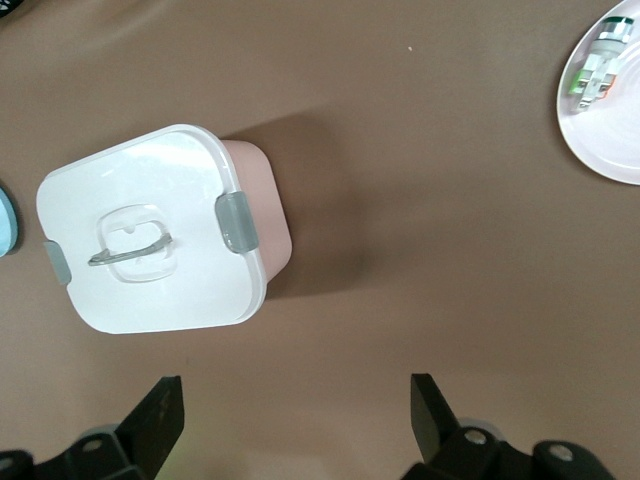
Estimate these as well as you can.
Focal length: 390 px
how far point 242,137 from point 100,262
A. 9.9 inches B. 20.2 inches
A
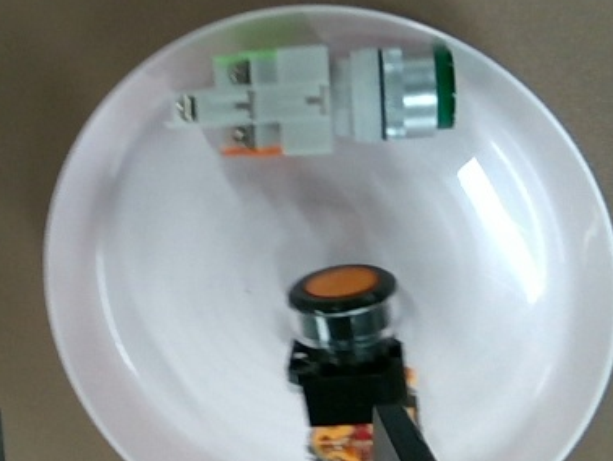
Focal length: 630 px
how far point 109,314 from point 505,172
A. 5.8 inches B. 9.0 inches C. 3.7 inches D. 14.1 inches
A
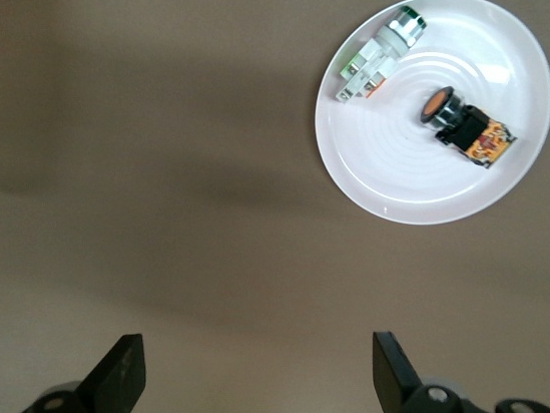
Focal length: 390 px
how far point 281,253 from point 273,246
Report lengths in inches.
0.4 inches.
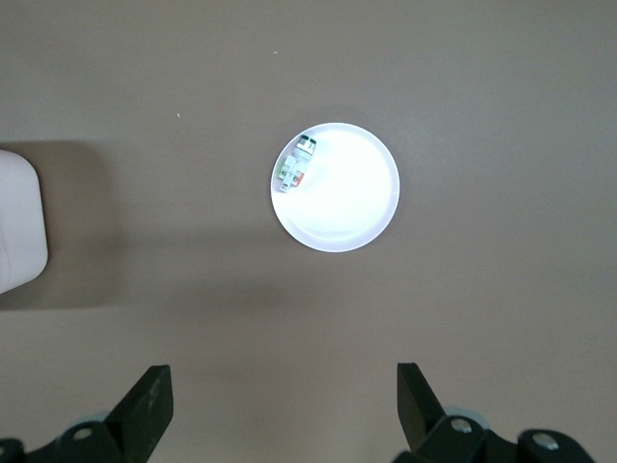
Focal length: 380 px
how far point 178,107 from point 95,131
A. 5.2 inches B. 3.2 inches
A
